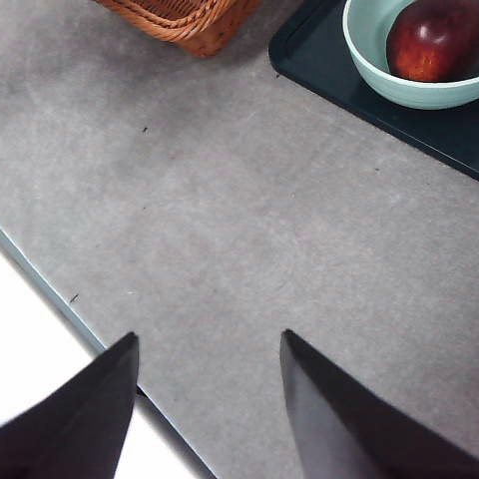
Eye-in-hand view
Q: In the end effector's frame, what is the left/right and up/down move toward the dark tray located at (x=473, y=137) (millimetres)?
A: 178 mm right and 26 mm up
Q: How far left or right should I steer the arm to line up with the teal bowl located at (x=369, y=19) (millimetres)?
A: 115 mm right
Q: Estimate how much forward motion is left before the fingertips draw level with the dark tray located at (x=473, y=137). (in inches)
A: around 8.0 in
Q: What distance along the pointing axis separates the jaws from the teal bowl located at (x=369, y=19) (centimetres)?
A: around 25.2 cm
